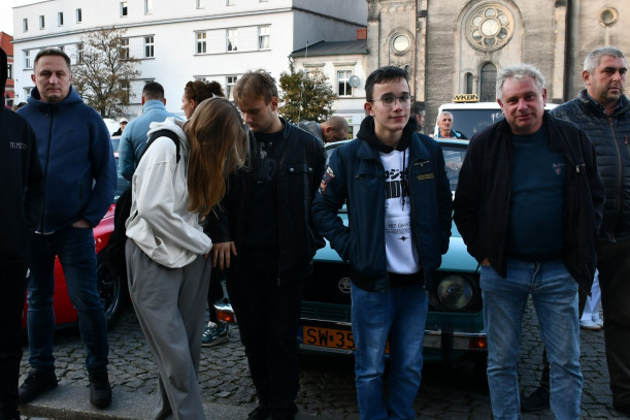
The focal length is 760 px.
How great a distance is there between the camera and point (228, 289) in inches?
167

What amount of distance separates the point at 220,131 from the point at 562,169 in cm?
171

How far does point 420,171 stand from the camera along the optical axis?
391 cm

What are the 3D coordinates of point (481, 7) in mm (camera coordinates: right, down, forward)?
(9993, -12269, 47497)

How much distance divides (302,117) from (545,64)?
15.1m

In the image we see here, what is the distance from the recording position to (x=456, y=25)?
4777 centimetres

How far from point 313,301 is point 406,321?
0.90 m

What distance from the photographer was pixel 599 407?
4.97m

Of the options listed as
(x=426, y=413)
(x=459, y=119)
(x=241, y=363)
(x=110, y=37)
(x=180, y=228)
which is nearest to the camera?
(x=180, y=228)

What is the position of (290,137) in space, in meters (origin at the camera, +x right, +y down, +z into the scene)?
(-0.14, -0.39, 4.11)

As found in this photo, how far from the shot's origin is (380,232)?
386 centimetres

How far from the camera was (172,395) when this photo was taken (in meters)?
3.90

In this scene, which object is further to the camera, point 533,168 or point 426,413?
point 426,413

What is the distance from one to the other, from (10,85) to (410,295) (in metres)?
77.3

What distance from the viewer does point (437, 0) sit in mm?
48117

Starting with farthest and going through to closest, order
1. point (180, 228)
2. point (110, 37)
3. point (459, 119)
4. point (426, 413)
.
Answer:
point (110, 37) > point (459, 119) > point (426, 413) > point (180, 228)

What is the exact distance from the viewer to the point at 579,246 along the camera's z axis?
3846 mm

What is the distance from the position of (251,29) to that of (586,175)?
183 feet

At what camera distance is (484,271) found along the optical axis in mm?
4049

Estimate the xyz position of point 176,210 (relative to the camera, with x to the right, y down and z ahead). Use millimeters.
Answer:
(-706, 0, 3852)

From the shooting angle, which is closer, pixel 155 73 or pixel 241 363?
pixel 241 363

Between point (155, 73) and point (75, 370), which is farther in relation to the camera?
point (155, 73)

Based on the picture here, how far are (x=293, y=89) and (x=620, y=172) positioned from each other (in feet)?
153
